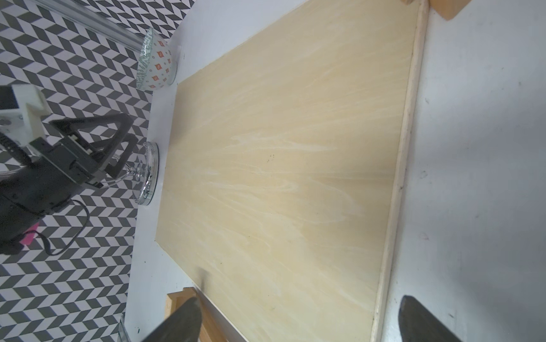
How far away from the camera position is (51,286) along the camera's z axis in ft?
1.71

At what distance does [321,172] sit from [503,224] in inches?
3.97

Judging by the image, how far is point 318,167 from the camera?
0.553 ft

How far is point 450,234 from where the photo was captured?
10.3 cm

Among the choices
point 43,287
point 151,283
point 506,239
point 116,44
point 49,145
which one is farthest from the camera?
point 116,44

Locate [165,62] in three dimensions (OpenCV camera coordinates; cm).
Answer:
(-22.6, -21.2, 47.4)

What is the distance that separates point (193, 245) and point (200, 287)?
5.4 cm

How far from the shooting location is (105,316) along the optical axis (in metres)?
0.58

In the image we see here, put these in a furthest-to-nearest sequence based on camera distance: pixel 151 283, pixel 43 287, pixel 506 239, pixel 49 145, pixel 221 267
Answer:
pixel 43 287, pixel 151 283, pixel 49 145, pixel 221 267, pixel 506 239

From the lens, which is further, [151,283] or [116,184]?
[116,184]

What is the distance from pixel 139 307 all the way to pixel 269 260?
454 millimetres

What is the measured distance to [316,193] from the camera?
0.17 metres

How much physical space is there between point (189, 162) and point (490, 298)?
1.170 feet

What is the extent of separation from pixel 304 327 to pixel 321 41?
0.22m

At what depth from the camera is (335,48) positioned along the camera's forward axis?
175 millimetres

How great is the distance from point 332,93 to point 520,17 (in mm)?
99

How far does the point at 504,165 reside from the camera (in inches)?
3.72

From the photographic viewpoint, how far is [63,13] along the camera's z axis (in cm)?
55.2

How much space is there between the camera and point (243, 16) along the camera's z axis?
0.29 meters

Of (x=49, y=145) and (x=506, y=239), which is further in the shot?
(x=49, y=145)

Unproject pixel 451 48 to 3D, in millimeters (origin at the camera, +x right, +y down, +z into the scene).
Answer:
(98, -62, 117)

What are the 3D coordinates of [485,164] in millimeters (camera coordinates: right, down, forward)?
(102, -3, 99)
